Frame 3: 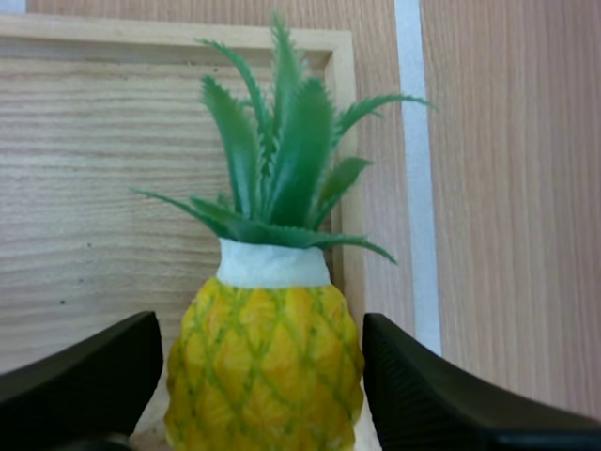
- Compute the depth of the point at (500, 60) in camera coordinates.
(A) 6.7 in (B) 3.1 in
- (A) 6.7 in
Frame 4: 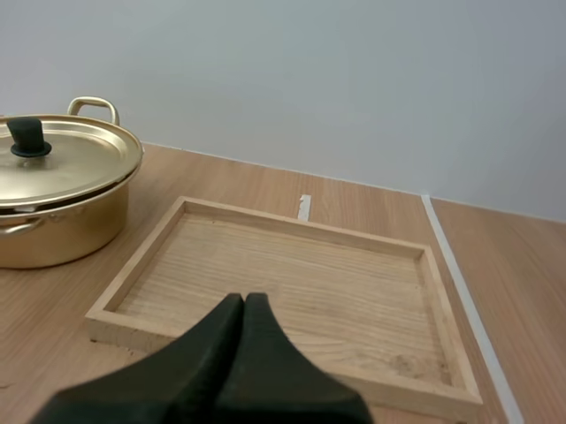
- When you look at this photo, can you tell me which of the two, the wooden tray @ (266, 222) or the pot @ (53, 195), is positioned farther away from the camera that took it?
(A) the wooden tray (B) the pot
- (A) the wooden tray
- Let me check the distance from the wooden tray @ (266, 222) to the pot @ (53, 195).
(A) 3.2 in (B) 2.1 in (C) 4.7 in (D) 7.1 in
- (D) 7.1 in
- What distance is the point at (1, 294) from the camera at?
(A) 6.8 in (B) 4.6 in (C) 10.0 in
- (C) 10.0 in
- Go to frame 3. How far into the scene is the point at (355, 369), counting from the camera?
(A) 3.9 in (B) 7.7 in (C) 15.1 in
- (A) 3.9 in
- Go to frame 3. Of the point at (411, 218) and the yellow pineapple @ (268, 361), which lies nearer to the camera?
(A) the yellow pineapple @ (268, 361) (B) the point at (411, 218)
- (A) the yellow pineapple @ (268, 361)
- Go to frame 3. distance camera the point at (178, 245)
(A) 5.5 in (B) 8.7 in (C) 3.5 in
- (A) 5.5 in
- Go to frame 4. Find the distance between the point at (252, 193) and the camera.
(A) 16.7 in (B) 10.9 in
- (A) 16.7 in
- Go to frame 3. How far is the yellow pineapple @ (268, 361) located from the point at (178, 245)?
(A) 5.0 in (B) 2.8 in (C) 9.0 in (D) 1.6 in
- (B) 2.8 in
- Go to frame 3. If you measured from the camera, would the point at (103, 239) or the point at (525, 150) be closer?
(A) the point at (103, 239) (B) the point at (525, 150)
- (A) the point at (103, 239)
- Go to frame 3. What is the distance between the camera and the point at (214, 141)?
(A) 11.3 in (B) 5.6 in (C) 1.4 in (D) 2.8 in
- (B) 5.6 in
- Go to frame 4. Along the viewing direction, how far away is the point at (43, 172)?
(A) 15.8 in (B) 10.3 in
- (B) 10.3 in
